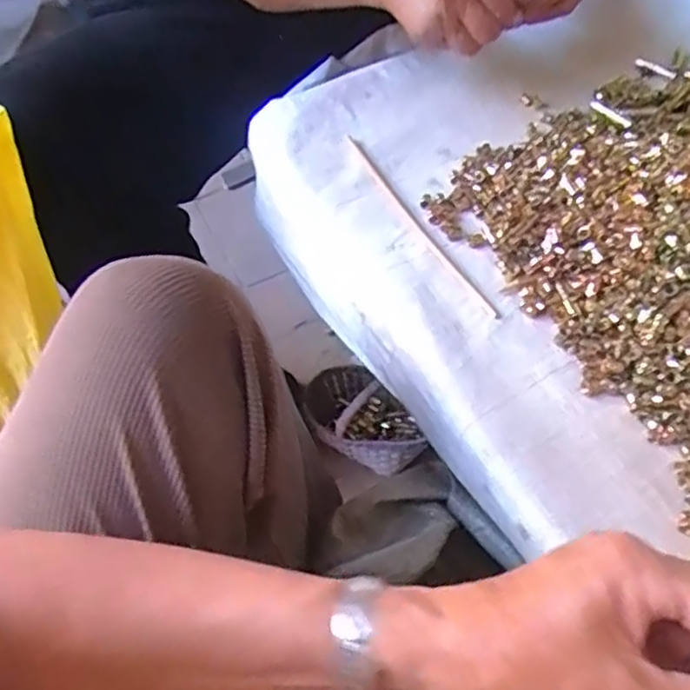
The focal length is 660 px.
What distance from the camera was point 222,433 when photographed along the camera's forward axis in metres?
0.344

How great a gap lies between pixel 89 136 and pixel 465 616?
658 millimetres

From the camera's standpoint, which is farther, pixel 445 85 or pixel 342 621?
pixel 445 85

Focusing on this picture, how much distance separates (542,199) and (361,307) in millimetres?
160

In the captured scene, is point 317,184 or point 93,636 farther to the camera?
point 317,184

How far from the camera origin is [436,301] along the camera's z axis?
1.522ft

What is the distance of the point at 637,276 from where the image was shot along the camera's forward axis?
0.443 meters

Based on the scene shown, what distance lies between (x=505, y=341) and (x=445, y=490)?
4.39 inches

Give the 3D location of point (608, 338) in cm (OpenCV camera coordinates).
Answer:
(17.3, -0.4, 43.3)

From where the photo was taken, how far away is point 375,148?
0.568 metres

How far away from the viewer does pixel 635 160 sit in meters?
0.492

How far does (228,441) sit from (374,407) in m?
0.536

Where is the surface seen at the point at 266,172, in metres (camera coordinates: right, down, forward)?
(-0.070, -0.154, 0.589)

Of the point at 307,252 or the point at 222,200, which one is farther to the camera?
the point at 222,200

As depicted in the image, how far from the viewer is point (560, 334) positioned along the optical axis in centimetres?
44.3

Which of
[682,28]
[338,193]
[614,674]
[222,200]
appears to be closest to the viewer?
[614,674]

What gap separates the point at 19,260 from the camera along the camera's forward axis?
19.06 inches

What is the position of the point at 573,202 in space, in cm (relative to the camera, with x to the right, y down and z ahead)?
(17.0, -10.5, 48.9)

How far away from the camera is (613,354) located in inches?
16.78

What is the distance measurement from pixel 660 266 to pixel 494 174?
0.154 meters

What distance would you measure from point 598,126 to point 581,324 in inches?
9.03

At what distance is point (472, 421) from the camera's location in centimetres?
40.7

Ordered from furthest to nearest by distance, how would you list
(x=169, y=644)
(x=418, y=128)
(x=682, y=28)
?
(x=682, y=28)
(x=418, y=128)
(x=169, y=644)
